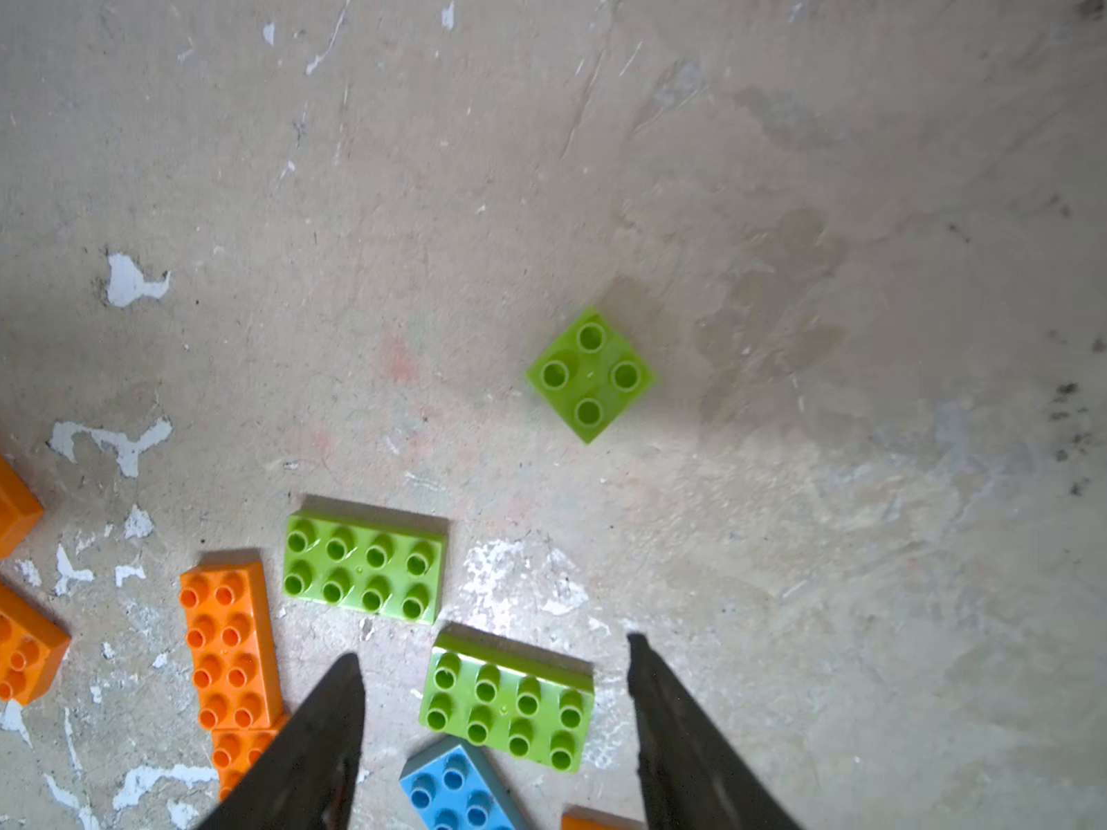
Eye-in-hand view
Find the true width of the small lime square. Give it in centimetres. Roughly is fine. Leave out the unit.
3
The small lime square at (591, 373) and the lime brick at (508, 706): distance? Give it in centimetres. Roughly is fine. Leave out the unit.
12
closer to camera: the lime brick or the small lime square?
small lime square
